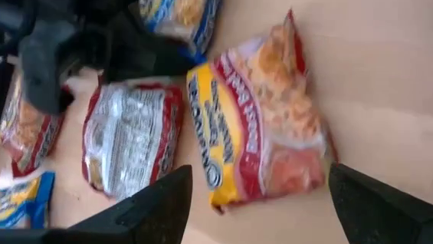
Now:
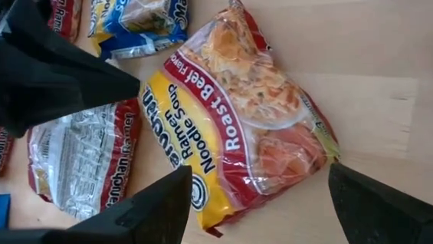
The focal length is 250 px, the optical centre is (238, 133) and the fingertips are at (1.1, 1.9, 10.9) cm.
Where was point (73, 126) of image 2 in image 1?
[124, 117]
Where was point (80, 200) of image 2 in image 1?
[129, 184]
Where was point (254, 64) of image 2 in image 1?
[289, 86]
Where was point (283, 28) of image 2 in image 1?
[324, 56]
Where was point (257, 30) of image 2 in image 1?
[300, 54]
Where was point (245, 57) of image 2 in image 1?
[283, 77]
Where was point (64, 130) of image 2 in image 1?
[116, 122]
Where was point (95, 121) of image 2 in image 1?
[144, 112]
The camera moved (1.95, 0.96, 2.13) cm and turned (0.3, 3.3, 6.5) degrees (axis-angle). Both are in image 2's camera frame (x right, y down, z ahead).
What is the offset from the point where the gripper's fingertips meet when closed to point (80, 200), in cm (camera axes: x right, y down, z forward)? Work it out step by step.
Same point in image 1: (129, 184)
Lens distortion: small
With the camera's turn undone = (129, 184) rotated by (-0.3, -3.3, -6.5) degrees = (118, 200)
Shift in x = 118 − 80 = 38 px
Pixels from centre = 118 − 238 = -120 px
Depth = (focal length × move right − pixels from centre × move ahead) / shift = (250 × 1.95 − (-120) × 2.13) / 38 = (487.5 − (-255.6)) / 38 = 743.1 / 38 = 19.6 cm
Right of the camera ≈ -12.6 cm
Down from the camera ≈ 5.3 cm
From the fingertips = (right, down, depth) − fingertips = (-12.6, 5.3, 19.6) − (1.1, 1.9, 10.9) = (-13.7, 3.4, 8.7) cm
Between the fingers? no
